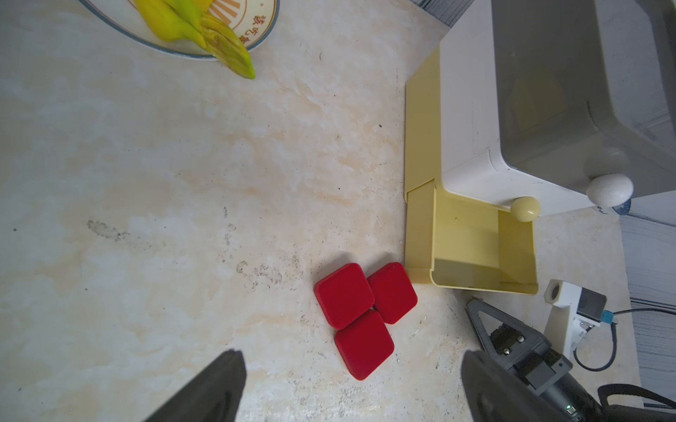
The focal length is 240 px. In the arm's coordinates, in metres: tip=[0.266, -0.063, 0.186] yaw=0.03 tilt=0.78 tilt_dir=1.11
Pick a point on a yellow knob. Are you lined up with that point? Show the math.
Yellow knob: at (524, 205)
Where the gripper would land, going straight down: (277, 306)
Gap right in the picture: about 0.251 m
Gap up in the picture: about 0.102 m
Picture right, in the arm's axes = (cos(yaw), sin(yaw)) = (cos(0.03), sin(0.03)) = (1.000, 0.030)
Picture up, in the arm's axes = (-sin(yaw), cos(yaw)) = (-0.030, 1.000)
Move = gap right * picture right + gap up * picture up = 0.251 * (1.000, 0.030) + 0.102 * (-0.030, 1.000) = (0.248, 0.110) m
Goal = tip + move = (0.266, -0.063) + (0.248, 0.110) = (0.514, 0.047) m
Length of the move = sqrt(0.248^2 + 0.110^2) = 0.271 m
Lined up (within 0.02 m)? 0.271 >= 0.02, so no
